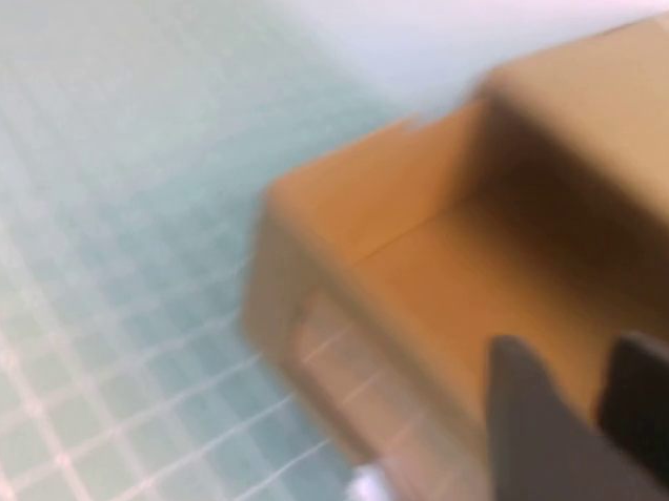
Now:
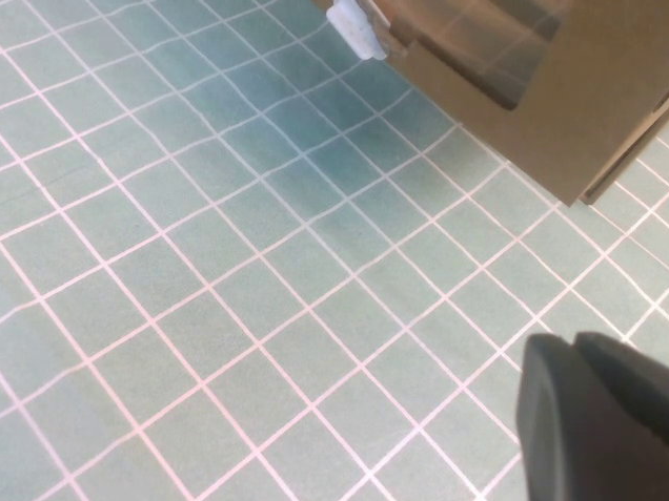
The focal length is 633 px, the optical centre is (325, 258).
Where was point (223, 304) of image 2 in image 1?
out of view
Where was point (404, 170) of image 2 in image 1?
out of view
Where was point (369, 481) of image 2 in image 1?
out of view
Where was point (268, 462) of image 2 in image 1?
out of view
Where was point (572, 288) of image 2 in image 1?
out of view
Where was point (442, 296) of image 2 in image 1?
out of view
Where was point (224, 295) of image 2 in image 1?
out of view
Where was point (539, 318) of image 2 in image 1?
out of view
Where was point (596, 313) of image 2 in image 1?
out of view
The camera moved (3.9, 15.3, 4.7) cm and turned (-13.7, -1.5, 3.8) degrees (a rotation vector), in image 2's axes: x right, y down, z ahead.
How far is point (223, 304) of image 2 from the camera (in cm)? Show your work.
Same point in image 1: out of view, so can't triangulate
Estimated depth: about 32.7 cm
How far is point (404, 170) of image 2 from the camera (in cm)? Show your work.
Same point in image 1: out of view, so can't triangulate
Estimated depth: about 40.0 cm
